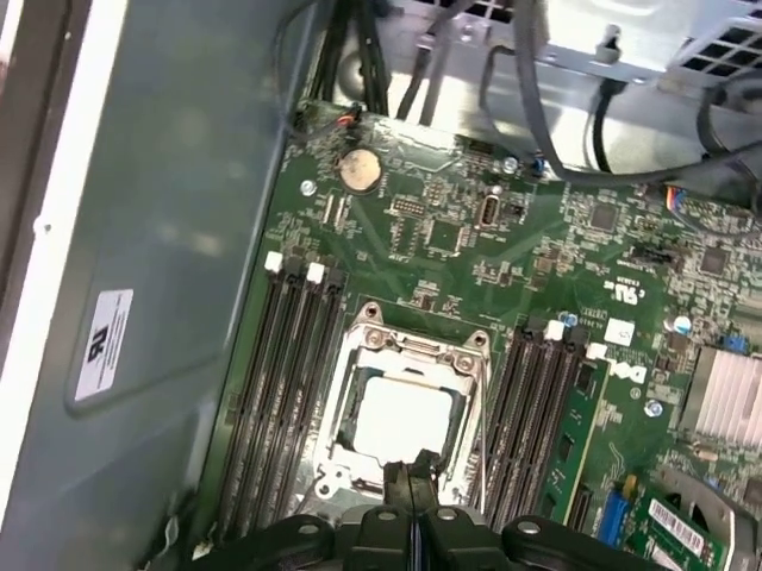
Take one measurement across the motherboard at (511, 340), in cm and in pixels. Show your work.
Real size ≈ 25.5 cm
Edges: (242, 325), (754, 354)
Size in pixels = √((754 − 242)² + (354 − 325)²) = 513 px
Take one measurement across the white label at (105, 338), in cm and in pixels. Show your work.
Real size ≈ 3.0 cm
Edges: (92, 395), (116, 291)
Size in pixels = √((116 − 92)² + (395 − 291)²) = 107 px
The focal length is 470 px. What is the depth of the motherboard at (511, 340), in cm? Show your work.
Distance = focal length × real size / size in pixels = 470 × 25.5 / 513 = 23.4 cm
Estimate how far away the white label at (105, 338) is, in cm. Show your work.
Distance = focal length × real size / size in pixels = 470 × 3.0 / 107 = 13.2 cm
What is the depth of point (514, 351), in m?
0.23
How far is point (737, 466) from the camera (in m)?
0.23
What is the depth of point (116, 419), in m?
0.15
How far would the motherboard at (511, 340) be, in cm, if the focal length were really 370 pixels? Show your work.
Distance = focal length × real size / size in pixels = 370 × 25.5 / 513 = 18.4 cm
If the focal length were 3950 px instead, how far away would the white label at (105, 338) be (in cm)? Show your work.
Distance = focal length × real size / size in pixels = 3950 × 3.0 / 107 = 110.7 cm
